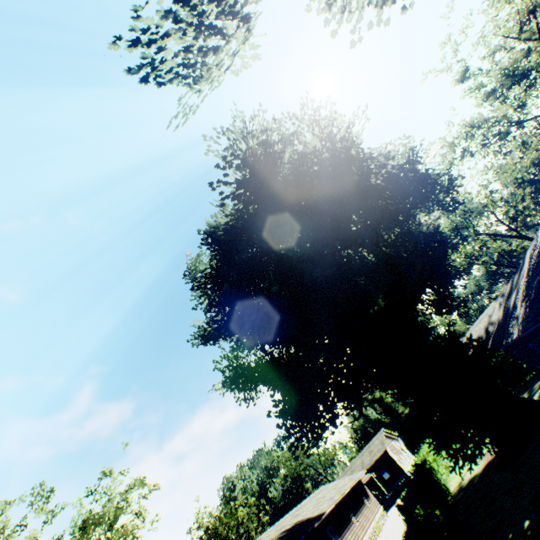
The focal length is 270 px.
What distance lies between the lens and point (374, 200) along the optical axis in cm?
2059

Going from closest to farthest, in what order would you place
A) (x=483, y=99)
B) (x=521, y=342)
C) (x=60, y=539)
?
(x=521, y=342), (x=60, y=539), (x=483, y=99)

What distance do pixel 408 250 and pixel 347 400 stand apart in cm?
1555

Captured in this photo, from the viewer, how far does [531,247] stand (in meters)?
16.2

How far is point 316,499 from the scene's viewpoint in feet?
96.3

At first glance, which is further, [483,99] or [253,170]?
[483,99]

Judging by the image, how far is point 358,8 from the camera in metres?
10.3

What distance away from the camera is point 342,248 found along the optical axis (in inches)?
758

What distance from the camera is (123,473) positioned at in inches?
902

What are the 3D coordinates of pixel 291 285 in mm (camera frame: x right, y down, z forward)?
(1675, 1215, 21016)

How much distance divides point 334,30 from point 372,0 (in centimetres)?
283

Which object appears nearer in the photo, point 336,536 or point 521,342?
point 521,342

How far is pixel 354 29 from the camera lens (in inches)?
488

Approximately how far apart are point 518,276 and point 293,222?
1540cm

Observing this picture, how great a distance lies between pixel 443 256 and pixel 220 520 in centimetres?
7117

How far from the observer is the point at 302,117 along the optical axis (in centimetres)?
1806

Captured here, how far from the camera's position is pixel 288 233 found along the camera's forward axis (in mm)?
15961

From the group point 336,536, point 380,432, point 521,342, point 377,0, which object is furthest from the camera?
point 380,432

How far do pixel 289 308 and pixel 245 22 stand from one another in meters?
16.1

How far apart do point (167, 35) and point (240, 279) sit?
19504 millimetres

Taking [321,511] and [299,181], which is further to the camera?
[321,511]

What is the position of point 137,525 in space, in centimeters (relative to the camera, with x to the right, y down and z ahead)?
(-1137, 2183, 2309)

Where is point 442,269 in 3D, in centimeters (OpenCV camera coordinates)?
(1512, -4, 2366)
